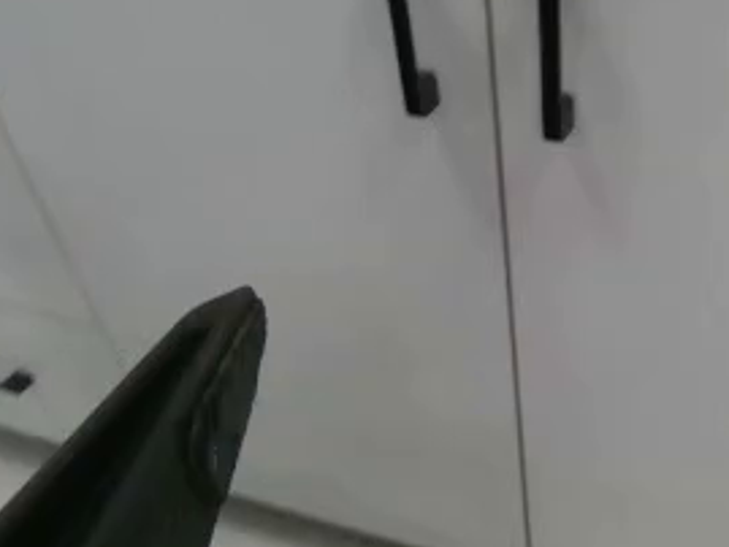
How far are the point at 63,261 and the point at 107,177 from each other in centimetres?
12.9

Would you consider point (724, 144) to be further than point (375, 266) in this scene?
No

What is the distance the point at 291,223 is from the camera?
0.62 meters

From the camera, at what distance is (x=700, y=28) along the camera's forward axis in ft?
1.33

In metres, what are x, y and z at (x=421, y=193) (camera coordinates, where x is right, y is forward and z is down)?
(0.037, 0.554, -0.048)

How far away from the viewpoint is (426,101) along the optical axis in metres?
0.49

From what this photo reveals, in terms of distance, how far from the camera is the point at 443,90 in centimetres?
50.1

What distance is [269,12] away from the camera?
1.720 ft

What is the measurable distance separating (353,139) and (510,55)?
4.80 inches

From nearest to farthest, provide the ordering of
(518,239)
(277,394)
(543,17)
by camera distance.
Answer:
(543,17) < (518,239) < (277,394)

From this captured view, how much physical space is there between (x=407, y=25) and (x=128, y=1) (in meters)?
0.19

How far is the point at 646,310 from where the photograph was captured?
1.721 ft

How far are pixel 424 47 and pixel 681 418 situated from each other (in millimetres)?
291

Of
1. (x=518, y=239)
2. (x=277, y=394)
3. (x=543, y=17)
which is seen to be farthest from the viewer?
(x=277, y=394)

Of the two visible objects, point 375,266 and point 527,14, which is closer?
point 527,14

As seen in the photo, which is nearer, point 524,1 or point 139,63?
point 524,1

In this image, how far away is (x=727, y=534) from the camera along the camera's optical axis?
24.10 inches

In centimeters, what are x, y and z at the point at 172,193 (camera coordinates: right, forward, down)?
(-13.0, 66.7, -5.4)

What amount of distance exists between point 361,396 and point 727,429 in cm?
29.1

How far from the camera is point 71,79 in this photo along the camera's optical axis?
0.64 metres

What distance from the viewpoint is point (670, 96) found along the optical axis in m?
0.43

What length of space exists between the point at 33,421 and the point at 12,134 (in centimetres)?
41.5

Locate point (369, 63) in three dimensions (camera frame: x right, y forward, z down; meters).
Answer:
(0.005, 0.513, -0.116)
